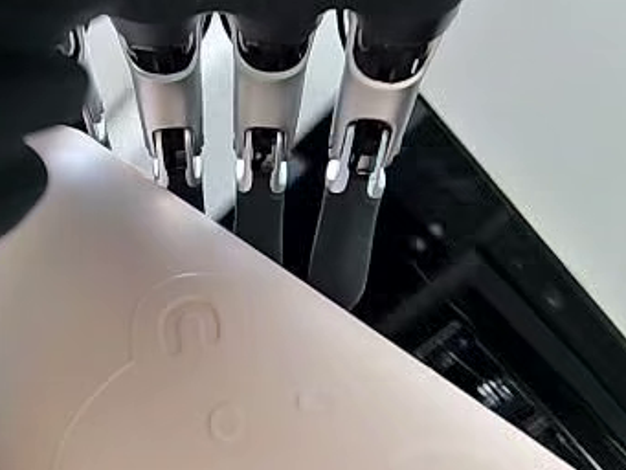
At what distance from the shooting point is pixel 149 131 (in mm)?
136

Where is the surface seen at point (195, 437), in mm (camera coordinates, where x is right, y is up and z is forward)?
(-19, -34, 93)

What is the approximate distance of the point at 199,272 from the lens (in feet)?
0.320

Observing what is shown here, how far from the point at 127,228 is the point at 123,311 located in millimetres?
15

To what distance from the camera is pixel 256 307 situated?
9.8 cm

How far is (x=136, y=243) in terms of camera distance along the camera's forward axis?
0.317ft

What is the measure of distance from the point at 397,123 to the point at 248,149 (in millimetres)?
37

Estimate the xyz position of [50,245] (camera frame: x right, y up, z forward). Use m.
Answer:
(-0.044, -0.002, 0.093)

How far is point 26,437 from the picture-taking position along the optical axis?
0.086 m

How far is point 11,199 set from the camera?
5.8 centimetres

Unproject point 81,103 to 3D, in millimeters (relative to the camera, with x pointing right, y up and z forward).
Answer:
(-26, 15, 64)

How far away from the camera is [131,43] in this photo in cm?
10.5

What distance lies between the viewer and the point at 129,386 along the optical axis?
0.299 feet

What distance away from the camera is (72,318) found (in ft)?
0.297

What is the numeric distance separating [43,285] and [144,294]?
17mm

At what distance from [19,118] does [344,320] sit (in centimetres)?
6.5

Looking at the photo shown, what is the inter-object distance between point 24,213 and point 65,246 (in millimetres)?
34
